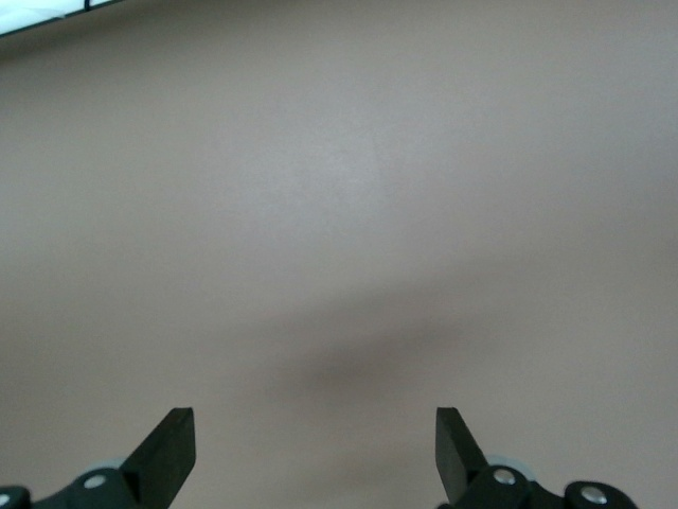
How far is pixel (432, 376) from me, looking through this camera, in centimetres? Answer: 54.9 centimetres.
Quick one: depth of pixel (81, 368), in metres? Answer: 0.562 metres.
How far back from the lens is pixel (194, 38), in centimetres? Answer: 51.1 centimetres.
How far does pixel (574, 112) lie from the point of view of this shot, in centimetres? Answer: 50.8 centimetres.
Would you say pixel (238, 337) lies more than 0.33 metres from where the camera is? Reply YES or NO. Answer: YES.
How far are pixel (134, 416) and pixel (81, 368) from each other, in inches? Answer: 3.9 inches.
